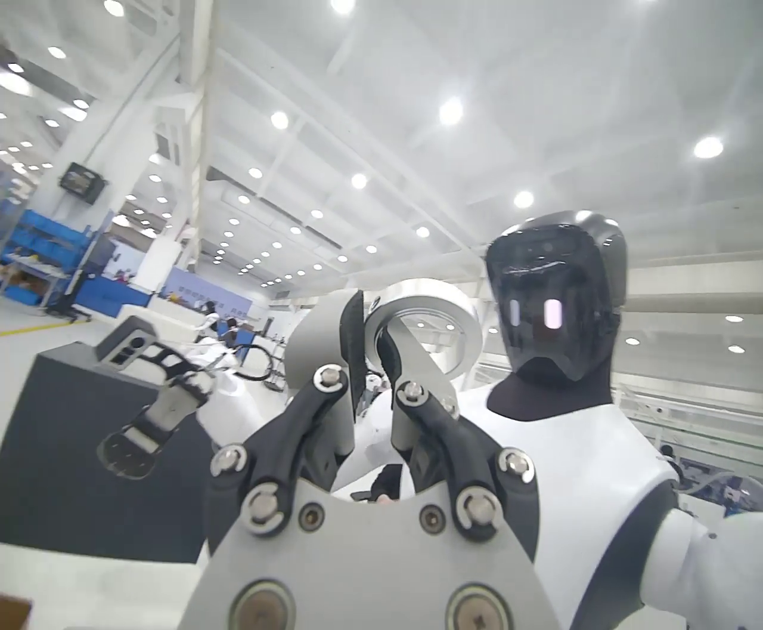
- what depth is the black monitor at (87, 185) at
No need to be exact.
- 4328 mm
